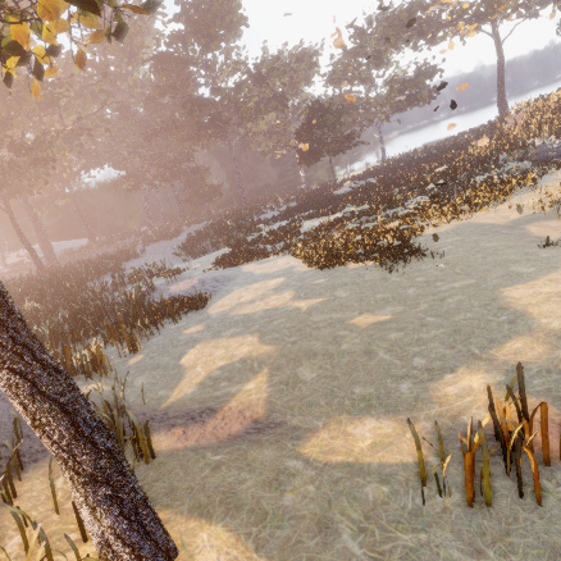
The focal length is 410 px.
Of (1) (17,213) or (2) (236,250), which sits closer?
(2) (236,250)

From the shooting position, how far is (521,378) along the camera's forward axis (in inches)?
247

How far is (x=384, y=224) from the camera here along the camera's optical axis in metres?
22.6

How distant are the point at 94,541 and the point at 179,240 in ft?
151

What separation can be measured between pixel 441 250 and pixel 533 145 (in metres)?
21.9

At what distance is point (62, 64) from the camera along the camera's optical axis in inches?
2447

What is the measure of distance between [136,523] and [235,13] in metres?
57.1

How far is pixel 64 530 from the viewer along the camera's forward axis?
548 cm

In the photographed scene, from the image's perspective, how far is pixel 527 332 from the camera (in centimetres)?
906

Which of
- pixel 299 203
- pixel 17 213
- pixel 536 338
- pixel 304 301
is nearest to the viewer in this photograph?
pixel 536 338

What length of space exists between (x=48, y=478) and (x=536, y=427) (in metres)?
8.13

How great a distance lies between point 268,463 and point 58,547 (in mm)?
3388

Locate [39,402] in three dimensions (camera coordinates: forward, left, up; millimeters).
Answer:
(4074, 2627, -1330)

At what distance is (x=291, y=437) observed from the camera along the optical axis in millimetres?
7380

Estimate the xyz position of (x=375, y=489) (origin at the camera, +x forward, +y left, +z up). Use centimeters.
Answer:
(586, -134, -302)

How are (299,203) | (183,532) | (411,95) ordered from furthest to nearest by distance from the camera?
(411,95) → (299,203) → (183,532)

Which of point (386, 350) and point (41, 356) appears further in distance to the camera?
point (386, 350)

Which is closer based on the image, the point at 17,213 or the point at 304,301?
the point at 304,301

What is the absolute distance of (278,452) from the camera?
275 inches

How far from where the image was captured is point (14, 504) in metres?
6.07

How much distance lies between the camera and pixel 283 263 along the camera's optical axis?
20.9m

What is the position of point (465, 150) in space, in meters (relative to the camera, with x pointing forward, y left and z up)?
(40.58, -16.37, 11.51)

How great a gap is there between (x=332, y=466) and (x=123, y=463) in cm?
334
